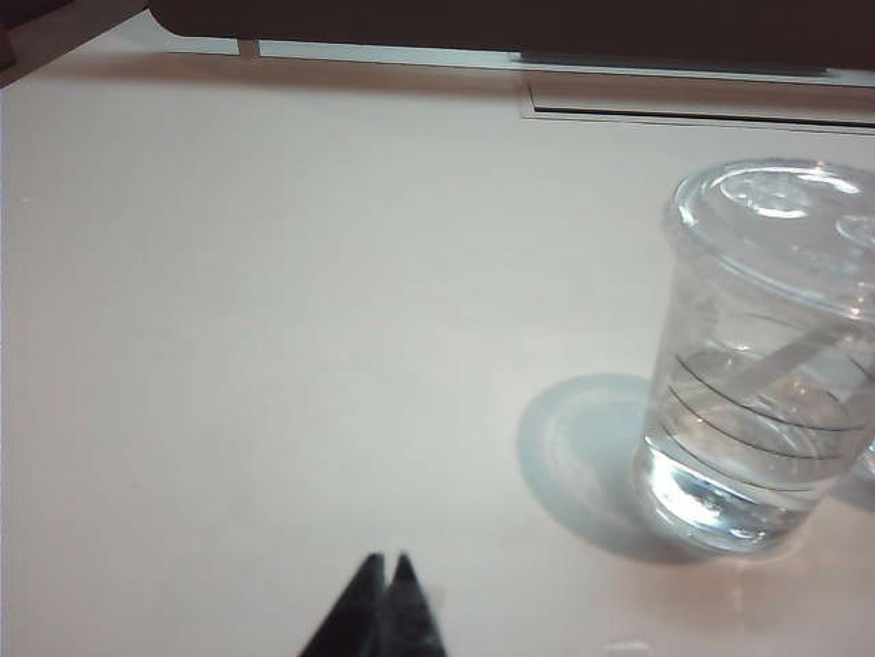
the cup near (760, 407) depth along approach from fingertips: 3.4 in
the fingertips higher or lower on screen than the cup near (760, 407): lower
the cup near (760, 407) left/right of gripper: right
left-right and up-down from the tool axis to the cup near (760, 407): right: 4.0 in, down: 1.2 in
